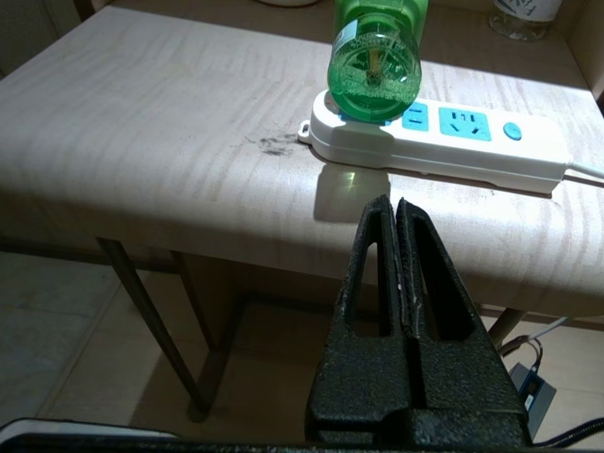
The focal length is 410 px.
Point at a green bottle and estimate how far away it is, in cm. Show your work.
Location: (375, 68)
Endpoints: (331, 54), (419, 62)
Span in the image = √((419 - 331)² + (62 - 54)²) = 88 px
Real span ≈ 4.1 cm
Depth = focal length · real span / span in the image = 410 · 4.1 / 88 = 19.1 cm
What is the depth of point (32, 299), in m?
1.240
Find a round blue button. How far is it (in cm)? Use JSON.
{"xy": [512, 131], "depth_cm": 27.8}
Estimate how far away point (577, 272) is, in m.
0.273
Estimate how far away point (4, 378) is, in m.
1.088
